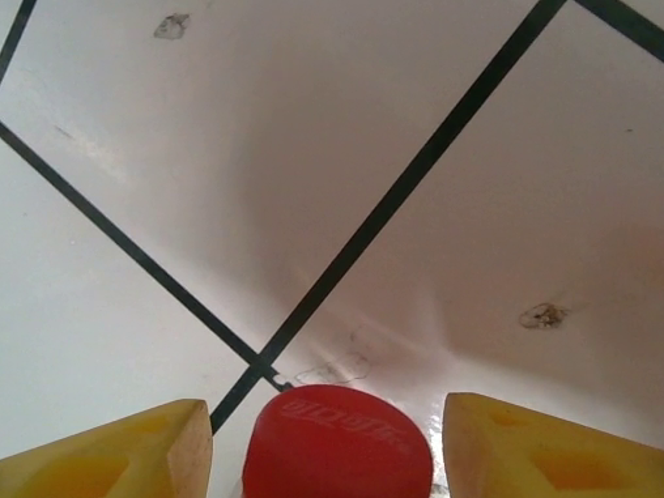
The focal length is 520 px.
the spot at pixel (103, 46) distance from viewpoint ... 4.6 in
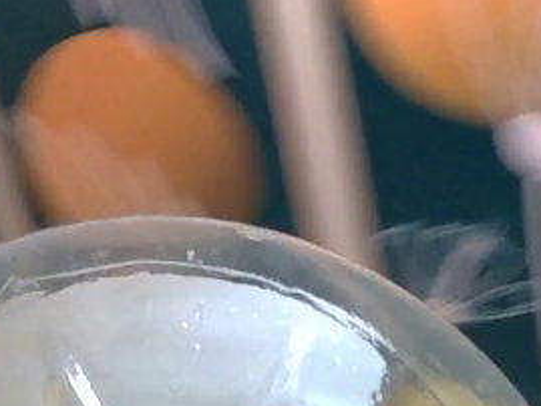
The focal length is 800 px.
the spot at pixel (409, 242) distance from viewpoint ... 24.6 in
